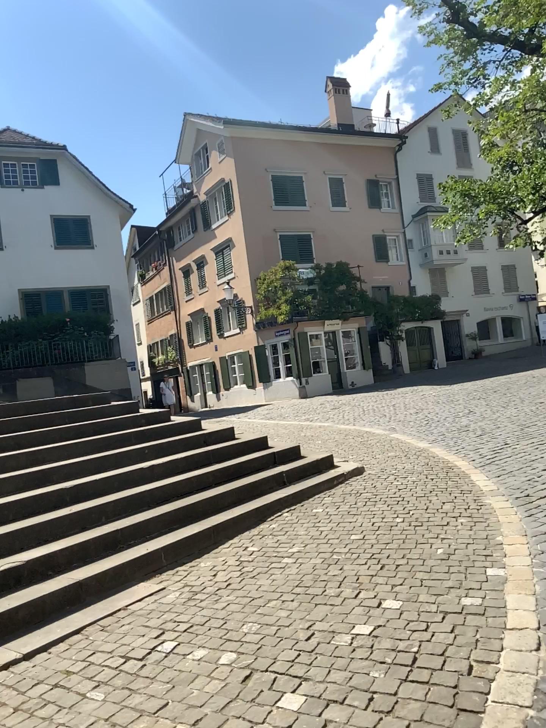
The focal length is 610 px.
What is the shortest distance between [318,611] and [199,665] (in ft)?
2.42

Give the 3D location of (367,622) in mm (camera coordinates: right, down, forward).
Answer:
(467, 1314, 3053)

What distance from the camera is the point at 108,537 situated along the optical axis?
4562 mm

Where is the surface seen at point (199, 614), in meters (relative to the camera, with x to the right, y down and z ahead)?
(-0.42, 1.41, 3.39)

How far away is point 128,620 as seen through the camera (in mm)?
3453

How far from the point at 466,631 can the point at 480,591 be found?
18.1 inches

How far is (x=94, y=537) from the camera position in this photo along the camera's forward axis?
14.8 ft

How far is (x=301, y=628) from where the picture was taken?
3070 millimetres

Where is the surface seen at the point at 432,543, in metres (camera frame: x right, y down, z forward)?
(1.08, 1.24, 4.16)

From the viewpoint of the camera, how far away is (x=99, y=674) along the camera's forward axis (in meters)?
2.87

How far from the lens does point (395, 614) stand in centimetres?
312

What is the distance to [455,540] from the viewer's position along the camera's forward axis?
414cm

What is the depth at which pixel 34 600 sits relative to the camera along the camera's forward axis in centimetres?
369

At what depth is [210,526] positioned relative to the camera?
496 centimetres
